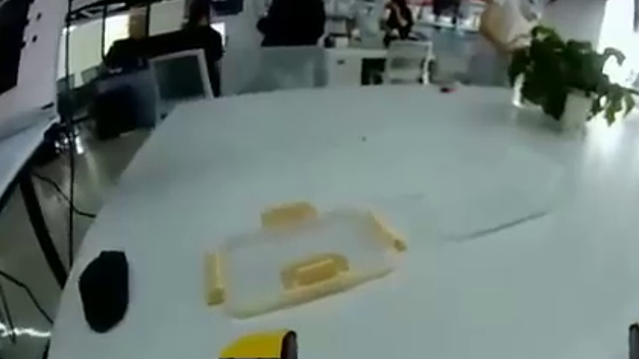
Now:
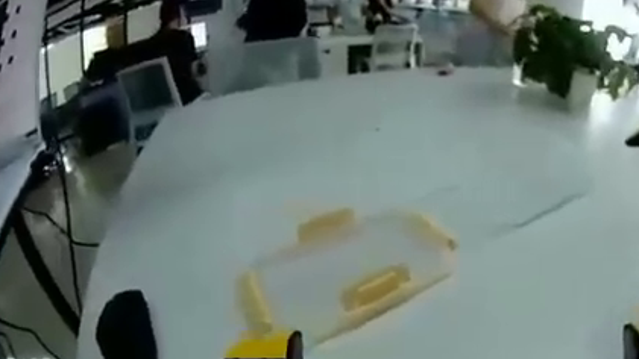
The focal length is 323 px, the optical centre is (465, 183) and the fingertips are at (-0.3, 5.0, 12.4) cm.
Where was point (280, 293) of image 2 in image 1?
[238, 268]
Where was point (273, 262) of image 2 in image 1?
[241, 244]
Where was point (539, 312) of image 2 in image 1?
[470, 316]
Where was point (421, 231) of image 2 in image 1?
[371, 230]
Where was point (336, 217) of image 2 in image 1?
[297, 210]
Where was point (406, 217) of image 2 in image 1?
[362, 216]
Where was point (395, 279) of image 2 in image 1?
[332, 266]
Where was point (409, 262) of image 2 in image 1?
[348, 253]
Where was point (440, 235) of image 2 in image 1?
[388, 235]
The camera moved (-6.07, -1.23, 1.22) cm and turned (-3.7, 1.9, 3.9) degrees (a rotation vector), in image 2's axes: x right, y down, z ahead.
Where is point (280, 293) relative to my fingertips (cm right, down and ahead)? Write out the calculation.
In image 1: (238, 268)
Lens distortion: too large to triangulate
Depth by eye ≈ 22.9 cm
Right of the camera ≈ -15.6 cm
Down from the camera ≈ 9.4 cm
Offset = (right, down, depth) − fingertips = (-15.6, 9.4, 22.9) − (-0.3, 5.0, 12.4) = (-15.3, 4.4, 10.5) cm
Would the fingertips close on that exact spot? no
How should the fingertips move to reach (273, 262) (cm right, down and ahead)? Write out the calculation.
In image 1: (241, 244)
Lens distortion: too large to triangulate
Depth by eye ≈ 25.8 cm
Right of the camera ≈ -17.9 cm
Down from the camera ≈ 7.5 cm
Offset = (right, down, depth) − fingertips = (-17.9, 7.5, 25.8) − (-0.3, 5.0, 12.4) = (-17.6, 2.5, 13.4) cm
Would the fingertips close on that exact spot? no
